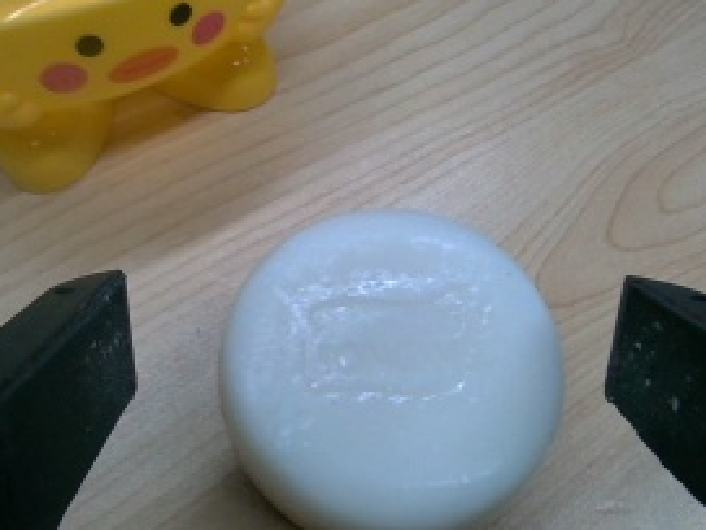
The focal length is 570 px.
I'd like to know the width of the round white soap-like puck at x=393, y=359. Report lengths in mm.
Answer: 63 mm.
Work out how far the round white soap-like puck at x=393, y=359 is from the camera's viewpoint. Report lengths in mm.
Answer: 100 mm.
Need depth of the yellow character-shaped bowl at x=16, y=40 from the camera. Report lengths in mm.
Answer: 113 mm.
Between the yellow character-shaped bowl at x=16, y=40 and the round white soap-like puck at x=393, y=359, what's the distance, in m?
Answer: 0.098 m.
